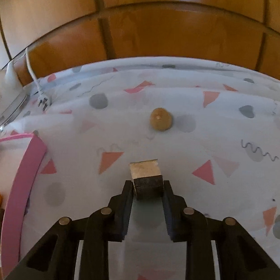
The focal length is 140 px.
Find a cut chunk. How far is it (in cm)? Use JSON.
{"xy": [146, 178], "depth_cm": 10.4}
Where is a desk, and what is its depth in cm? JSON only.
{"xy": [218, 134], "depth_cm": 15.8}
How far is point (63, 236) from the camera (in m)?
0.052
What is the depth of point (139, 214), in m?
0.112
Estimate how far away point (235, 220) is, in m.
0.063
